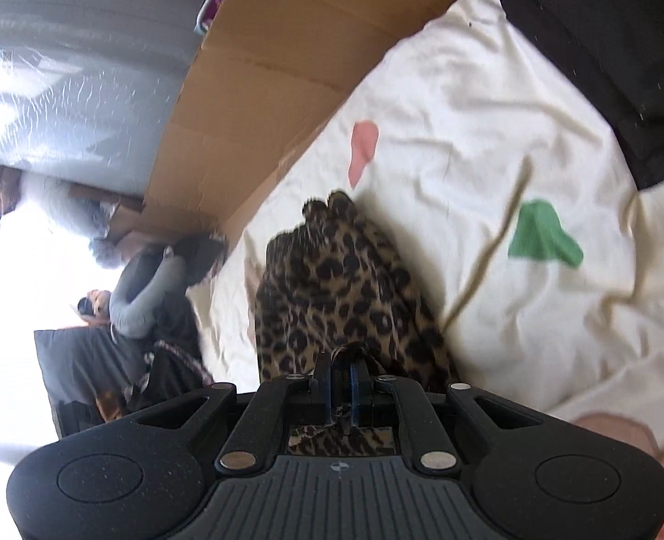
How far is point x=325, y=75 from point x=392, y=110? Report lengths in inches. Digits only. 5
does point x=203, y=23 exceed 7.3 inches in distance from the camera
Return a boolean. true
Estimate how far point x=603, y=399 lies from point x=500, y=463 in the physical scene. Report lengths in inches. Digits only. 5
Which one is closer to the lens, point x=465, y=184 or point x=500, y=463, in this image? point x=500, y=463
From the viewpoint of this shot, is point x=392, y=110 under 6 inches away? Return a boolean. false
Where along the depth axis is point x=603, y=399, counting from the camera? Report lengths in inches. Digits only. 4
